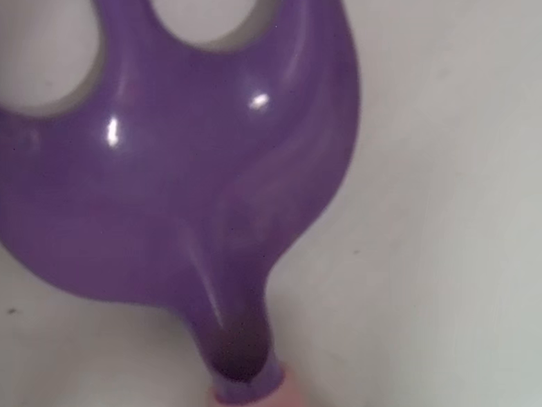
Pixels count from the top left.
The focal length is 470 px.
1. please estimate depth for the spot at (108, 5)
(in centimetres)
7.3
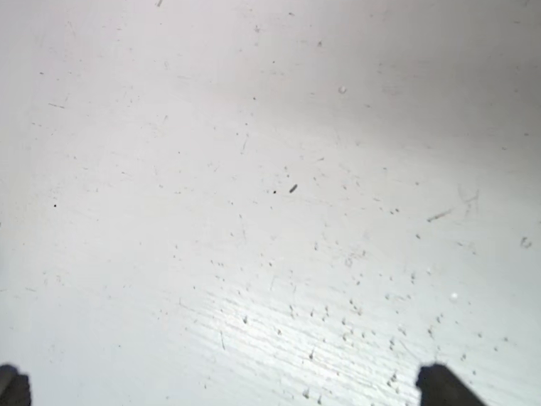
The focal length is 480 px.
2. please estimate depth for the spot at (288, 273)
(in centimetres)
25.1
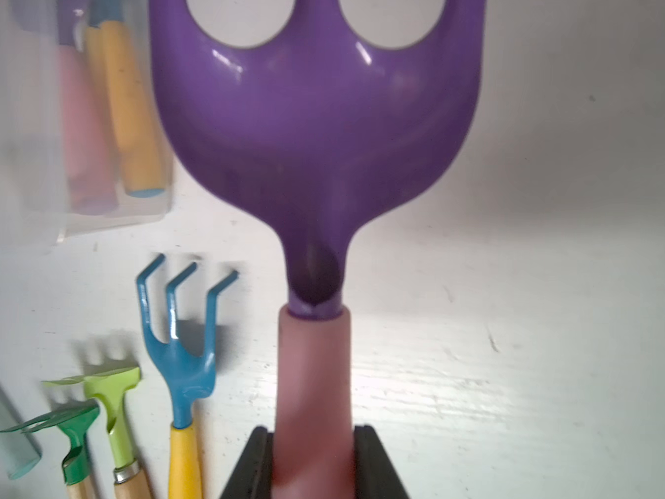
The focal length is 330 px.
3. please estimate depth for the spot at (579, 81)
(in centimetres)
16.1
